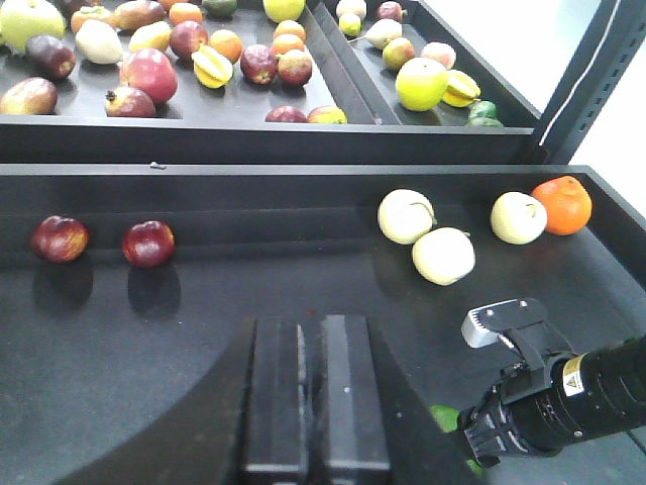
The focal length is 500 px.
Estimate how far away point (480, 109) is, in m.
1.025
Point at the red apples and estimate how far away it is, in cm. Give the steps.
Position in the image: (147, 244)
Opposite edges: (122, 249), (173, 239)
Span in the image = sqrt((173 - 122)^2 + (249 - 239)^2) = 52 px
True span: about 6.1 cm
Distance = focal length * true span / span in the image = 500 * 6.1 / 52 = 58.7 cm
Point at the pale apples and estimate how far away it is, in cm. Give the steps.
Position in the image: (406, 214)
Opposite edges: (378, 216), (433, 216)
Span in the image = 433 - 378 = 55 px
True span: about 7.9 cm
Distance = focal length * true span / span in the image = 500 * 7.9 / 55 = 71.8 cm
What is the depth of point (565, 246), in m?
0.815
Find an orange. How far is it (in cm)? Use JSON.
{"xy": [564, 202], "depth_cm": 78.3}
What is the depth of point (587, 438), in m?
0.359
